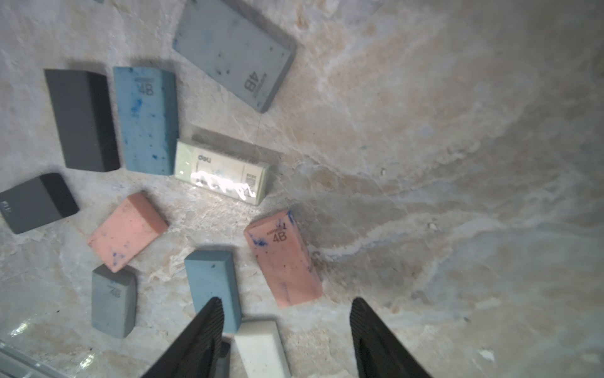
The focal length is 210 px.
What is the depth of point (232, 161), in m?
0.09
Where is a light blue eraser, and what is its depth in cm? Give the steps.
Location: (145, 87)
Opposite edges: (119, 122), (177, 118)
Apparent size = sqrt((177 - 119)^2 + (122 - 118)^2) = 58 px
Actual size ≈ 2.6 cm
Distance = focal length * actual size / apparent size = 210 * 2.6 / 58 = 9.4 cm
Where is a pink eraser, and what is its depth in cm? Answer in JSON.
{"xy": [135, 225], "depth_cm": 11.5}
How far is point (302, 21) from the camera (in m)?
0.09
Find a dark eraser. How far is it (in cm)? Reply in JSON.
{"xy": [78, 89], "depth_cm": 9.9}
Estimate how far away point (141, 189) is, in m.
0.12
